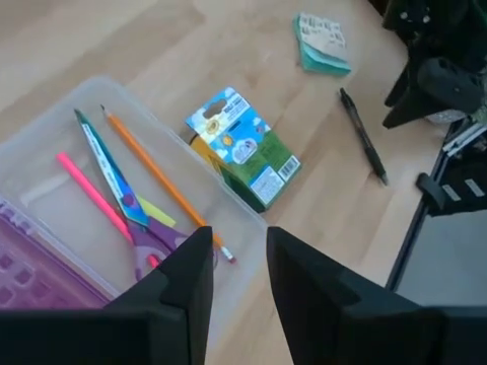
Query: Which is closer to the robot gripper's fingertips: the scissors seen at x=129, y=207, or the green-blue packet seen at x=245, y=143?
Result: the scissors
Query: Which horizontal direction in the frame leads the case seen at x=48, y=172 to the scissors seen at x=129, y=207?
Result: right
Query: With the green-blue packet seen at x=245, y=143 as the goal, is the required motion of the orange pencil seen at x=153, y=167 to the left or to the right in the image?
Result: right
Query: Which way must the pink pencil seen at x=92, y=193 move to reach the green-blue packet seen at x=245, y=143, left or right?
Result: right
